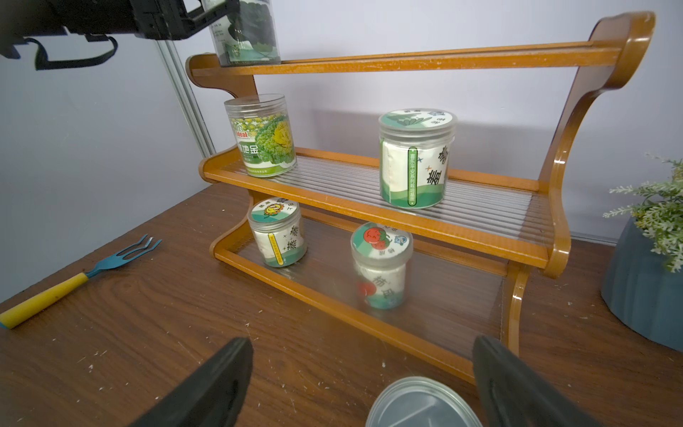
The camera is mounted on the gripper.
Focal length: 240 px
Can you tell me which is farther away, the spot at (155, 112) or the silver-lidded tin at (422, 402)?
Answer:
The spot at (155, 112) is the farther one.
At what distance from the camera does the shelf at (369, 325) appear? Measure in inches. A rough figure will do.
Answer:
Roughly 12 in.
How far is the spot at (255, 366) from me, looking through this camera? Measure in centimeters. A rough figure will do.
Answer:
The spot at (255, 366) sits about 31 cm away.
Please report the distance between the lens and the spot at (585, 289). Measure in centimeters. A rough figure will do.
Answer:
The spot at (585, 289) sits about 35 cm away.
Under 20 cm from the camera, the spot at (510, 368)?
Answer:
yes
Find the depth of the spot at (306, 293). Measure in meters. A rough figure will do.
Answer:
It's roughly 0.36 m from the lens.
